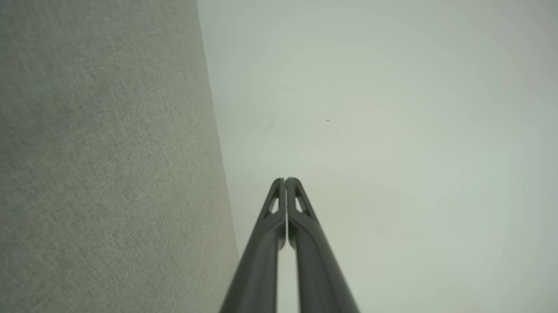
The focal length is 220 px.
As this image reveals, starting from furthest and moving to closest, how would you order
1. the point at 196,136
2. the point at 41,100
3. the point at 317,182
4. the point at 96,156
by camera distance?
the point at 317,182
the point at 196,136
the point at 96,156
the point at 41,100

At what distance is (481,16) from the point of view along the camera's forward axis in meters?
0.426

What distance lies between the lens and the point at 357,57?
1.648 ft

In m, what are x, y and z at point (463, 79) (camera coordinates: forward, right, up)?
(0.491, 0.430, 0.179)

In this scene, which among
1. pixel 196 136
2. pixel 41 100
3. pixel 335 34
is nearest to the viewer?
pixel 41 100

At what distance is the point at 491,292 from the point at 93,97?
1.198 metres

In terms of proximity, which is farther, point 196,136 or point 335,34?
point 335,34

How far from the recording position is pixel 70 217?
0.397 feet

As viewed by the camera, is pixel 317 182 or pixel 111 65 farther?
pixel 317 182

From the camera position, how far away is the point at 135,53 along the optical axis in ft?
0.546

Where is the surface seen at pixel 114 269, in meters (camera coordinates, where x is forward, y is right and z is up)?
(0.152, -0.116, -0.080)

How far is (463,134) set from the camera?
1.802 ft

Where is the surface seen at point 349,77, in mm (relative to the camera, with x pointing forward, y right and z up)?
(527, 172, 195)

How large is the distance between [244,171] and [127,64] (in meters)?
0.556

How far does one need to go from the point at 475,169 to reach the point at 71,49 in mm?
820

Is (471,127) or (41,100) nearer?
(41,100)

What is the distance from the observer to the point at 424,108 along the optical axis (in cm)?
53.6

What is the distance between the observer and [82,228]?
129 millimetres

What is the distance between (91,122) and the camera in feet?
0.432

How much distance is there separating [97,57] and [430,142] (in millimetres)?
676

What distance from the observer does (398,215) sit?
687 mm

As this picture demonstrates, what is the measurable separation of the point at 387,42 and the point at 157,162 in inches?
20.77

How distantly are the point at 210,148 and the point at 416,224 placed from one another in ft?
2.280
